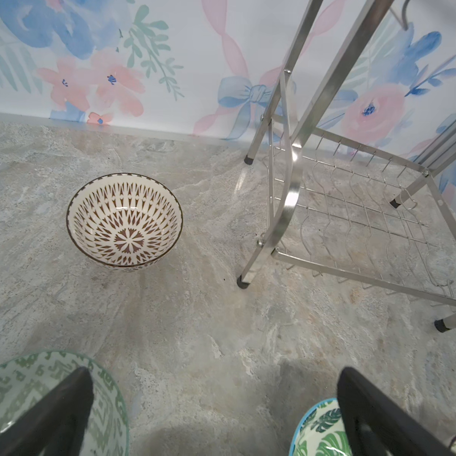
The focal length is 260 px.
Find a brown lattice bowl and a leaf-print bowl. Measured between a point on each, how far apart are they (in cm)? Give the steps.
Brown lattice bowl: at (123, 212), depth ≈ 31.3 cm
Leaf-print bowl: at (4, 393), depth ≈ 18.9 cm
Difference across the image ≈ 14.1 cm
Depth difference = 31.3 - 18.9 = 12.4 cm
Straight-line distance = √(difference across the image² + depth difference²) = √(14.1² + 12.4²) = 18.8 cm
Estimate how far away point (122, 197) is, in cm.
30.8
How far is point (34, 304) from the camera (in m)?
0.254
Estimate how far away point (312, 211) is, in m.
0.441
